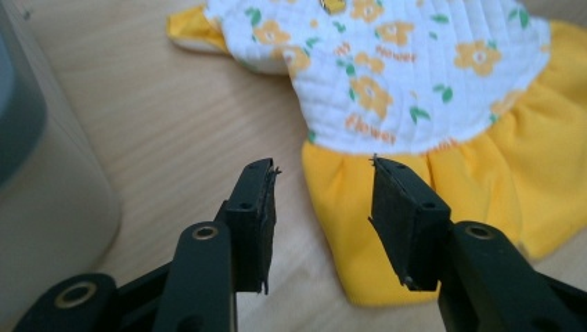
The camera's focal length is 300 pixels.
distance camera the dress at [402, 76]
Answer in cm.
About 20cm from the camera.
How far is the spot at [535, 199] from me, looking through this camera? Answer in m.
The spot at [535, 199] sits about 0.17m away.
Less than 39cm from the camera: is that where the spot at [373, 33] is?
yes
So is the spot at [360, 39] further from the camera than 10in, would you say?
no
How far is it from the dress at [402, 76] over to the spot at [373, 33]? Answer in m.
The distance is about 0.05m.
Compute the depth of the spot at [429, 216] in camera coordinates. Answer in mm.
Depth: 71mm.
